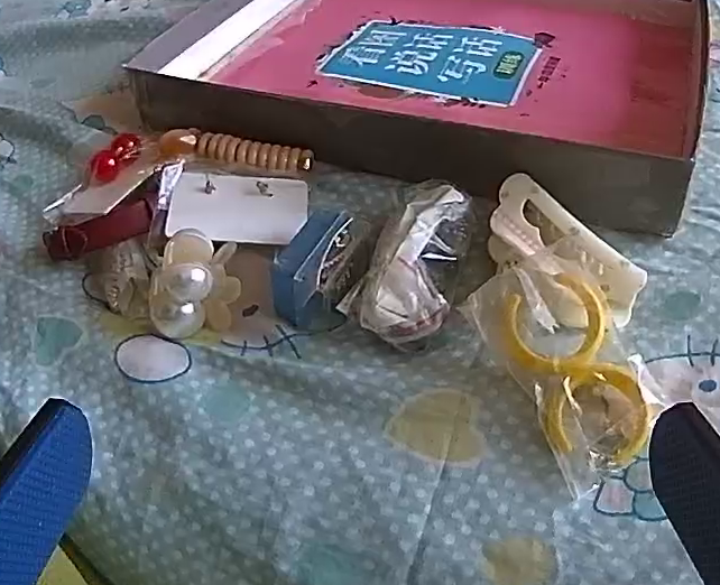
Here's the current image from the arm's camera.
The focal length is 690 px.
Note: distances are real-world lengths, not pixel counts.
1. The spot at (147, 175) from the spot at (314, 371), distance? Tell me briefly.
146 mm or so.
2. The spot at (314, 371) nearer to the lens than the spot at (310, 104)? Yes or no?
yes
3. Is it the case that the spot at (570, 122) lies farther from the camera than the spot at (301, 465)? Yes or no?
yes
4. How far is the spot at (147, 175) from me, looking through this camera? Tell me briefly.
Roughly 333 mm from the viewpoint.
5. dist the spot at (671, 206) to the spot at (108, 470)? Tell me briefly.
~253 mm
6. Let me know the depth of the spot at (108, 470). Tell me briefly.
About 253 mm from the camera.
